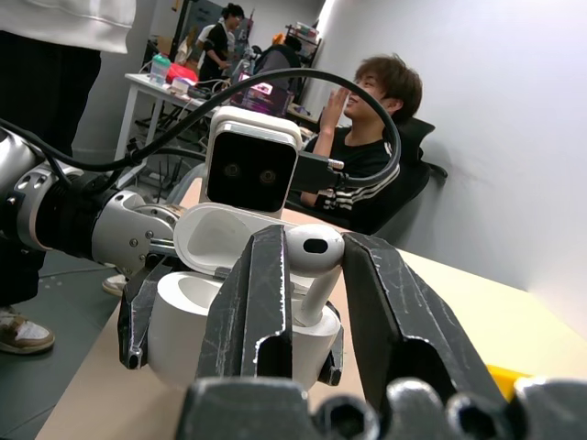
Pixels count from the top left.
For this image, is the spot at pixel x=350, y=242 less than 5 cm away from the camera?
No
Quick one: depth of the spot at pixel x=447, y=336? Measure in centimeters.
6.2 cm
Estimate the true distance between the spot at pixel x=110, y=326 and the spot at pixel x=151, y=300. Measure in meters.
0.178 m
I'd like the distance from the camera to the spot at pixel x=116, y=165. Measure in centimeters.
23.0 cm
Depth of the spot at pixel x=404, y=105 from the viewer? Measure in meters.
1.142 m
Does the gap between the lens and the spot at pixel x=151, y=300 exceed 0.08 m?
Yes
